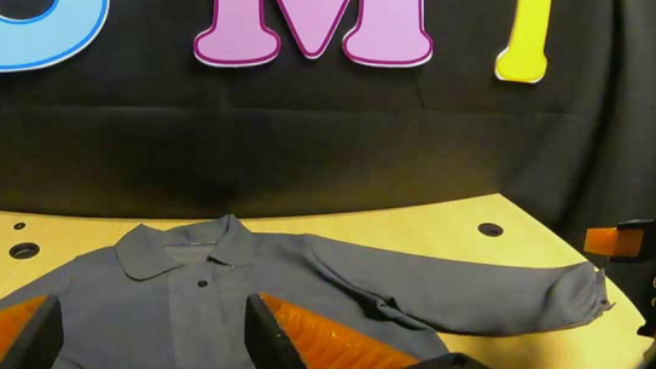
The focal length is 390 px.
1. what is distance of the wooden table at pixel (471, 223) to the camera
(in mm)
The camera is 718 mm from the wooden table at pixel (471, 223).
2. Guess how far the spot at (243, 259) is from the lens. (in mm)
545 mm from the camera.
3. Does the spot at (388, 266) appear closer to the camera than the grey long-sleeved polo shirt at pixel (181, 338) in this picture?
no
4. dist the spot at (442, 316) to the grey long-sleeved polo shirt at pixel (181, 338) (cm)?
Looks like 31.9 cm.
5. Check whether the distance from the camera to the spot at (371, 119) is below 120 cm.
yes
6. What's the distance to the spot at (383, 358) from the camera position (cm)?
It's about 11.6 cm away.
